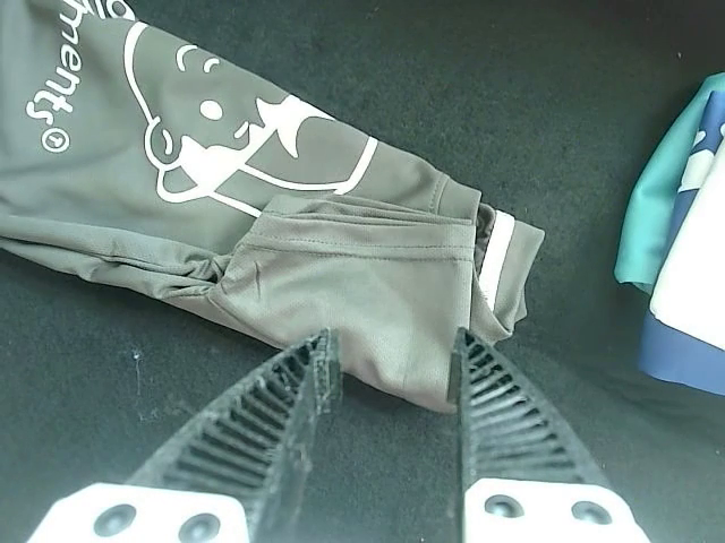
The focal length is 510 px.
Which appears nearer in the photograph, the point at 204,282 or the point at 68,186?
the point at 204,282

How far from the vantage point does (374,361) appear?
22.5 cm

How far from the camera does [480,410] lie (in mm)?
78

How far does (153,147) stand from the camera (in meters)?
0.272

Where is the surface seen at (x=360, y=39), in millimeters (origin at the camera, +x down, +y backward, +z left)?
(-130, -298, -2)

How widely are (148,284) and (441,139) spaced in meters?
0.176

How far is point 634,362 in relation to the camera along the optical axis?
0.292 metres

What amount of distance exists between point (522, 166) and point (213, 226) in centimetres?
17.7

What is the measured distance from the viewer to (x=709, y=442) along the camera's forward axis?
292mm

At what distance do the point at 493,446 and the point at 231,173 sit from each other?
230 mm

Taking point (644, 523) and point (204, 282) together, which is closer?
point (204, 282)

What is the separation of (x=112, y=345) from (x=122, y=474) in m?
0.066

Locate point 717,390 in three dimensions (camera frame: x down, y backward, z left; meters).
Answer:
(0.063, -0.254, -0.178)

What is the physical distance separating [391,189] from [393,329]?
0.079 m

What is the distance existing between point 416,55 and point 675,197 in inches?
6.42

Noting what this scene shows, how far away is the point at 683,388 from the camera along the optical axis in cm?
29.4

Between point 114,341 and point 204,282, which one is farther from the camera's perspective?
point 114,341

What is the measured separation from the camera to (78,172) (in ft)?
0.879

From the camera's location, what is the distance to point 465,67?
301 millimetres

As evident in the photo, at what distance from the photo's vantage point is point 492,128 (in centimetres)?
29.9

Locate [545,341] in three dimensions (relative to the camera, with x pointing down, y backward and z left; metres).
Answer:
(0.043, -0.289, -0.106)
